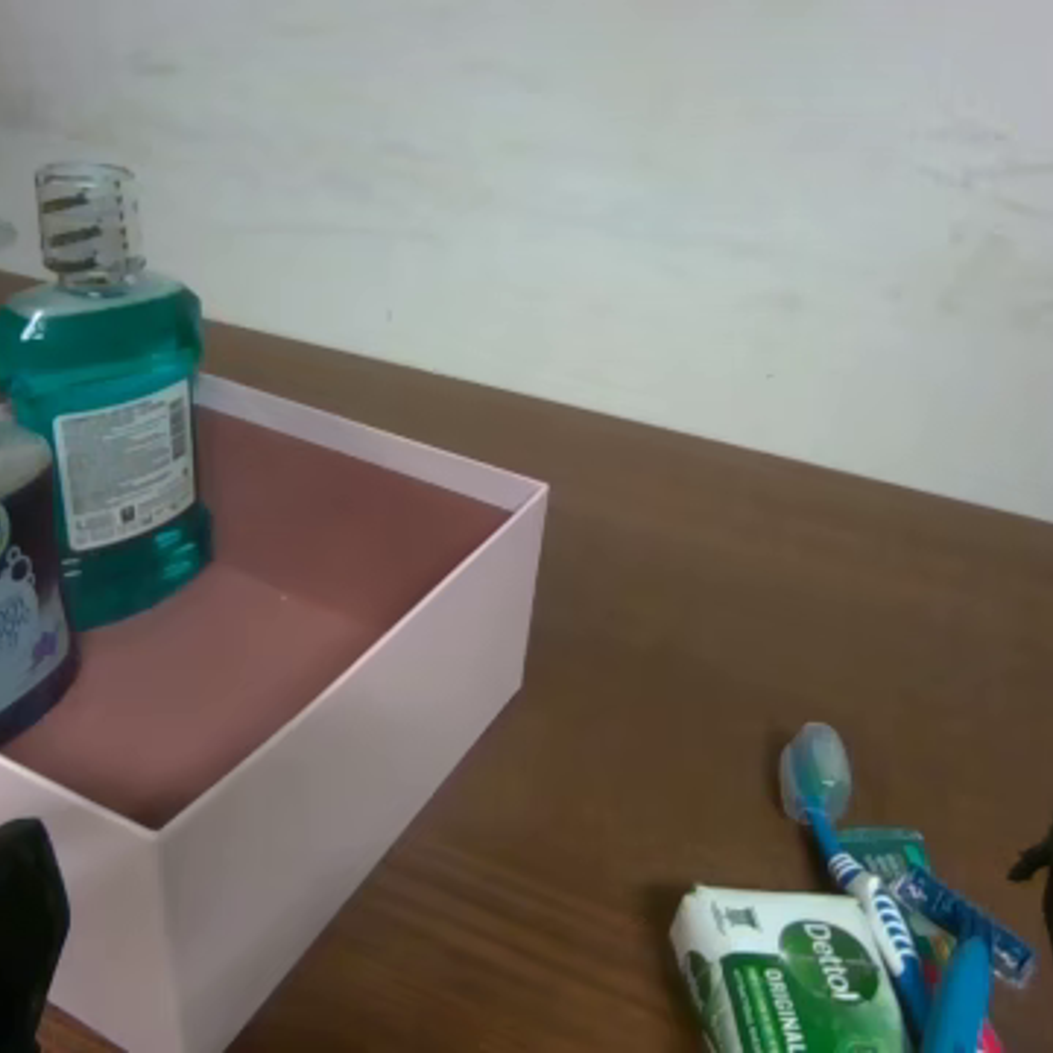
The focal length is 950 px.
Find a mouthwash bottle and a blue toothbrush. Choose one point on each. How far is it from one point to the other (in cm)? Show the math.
Mouthwash bottle: pixel (95, 337), depth ≈ 32.5 cm
Blue toothbrush: pixel (814, 770), depth ≈ 33.0 cm
Difference across the image ≈ 29.0 cm
Depth difference = 33.0 − 32.5 = 0.5 cm
Straight-line distance = √(difference across the image² + depth difference²) = √(29.0² + 0.5²) = 29.0 cm
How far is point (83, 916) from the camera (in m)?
0.212
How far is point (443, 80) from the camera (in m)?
0.581
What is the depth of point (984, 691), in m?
0.417
